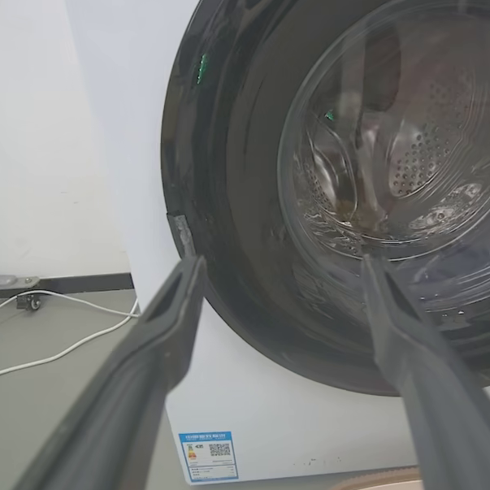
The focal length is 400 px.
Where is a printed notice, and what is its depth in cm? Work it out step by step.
Pixel: (209, 453)
Edge pixels: (185, 458), (234, 454)
Size in the image = √((234 − 185)² + (458 − 454)²) = 49 px
Physical size ≈ 7.0 cm
Depth = focal length × physical size ÷ size in the image = 400 × 7.0 ÷ 49 = 57.1 cm
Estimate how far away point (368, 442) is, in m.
0.563
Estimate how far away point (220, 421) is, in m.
0.520
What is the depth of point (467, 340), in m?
0.433
